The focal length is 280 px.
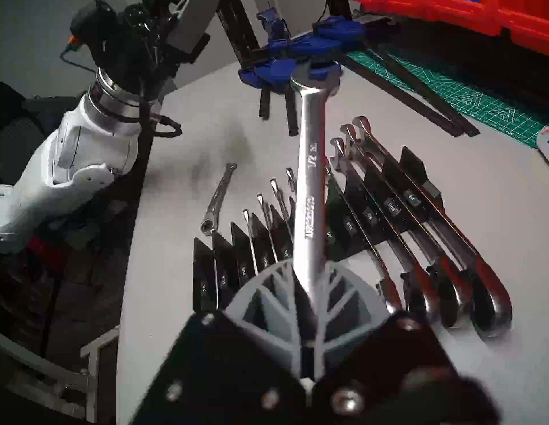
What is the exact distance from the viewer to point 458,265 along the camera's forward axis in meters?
0.182

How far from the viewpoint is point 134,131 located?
13.40 inches

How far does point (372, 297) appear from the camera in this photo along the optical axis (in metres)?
0.085

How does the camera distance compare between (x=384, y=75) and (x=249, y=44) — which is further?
(x=249, y=44)

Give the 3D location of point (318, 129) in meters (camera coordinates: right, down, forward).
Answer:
(0.022, -0.042, 0.137)

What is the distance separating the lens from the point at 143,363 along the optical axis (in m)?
0.236

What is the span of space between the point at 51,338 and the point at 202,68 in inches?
82.84

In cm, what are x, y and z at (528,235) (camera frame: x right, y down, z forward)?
(18.7, 2.1, 17.3)

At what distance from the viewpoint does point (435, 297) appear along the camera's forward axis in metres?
0.152

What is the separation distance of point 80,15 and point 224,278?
0.916ft

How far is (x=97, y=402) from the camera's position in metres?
1.217

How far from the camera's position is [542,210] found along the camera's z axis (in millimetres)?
179

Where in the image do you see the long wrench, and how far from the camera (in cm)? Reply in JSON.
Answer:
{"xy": [312, 183], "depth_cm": 12.4}

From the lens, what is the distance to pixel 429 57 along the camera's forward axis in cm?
39.4

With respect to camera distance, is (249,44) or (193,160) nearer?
(193,160)

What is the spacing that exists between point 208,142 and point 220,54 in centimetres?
185.9

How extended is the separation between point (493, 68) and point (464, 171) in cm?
20.2

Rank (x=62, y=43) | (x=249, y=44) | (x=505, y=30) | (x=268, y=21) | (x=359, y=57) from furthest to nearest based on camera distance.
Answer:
(x=62, y=43), (x=268, y=21), (x=249, y=44), (x=359, y=57), (x=505, y=30)
